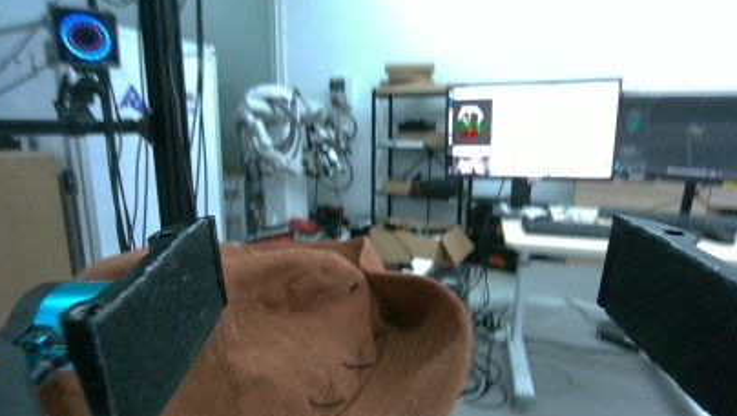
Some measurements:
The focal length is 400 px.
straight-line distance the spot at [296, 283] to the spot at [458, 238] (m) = 2.58
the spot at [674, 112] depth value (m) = 1.44
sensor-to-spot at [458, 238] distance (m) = 2.75
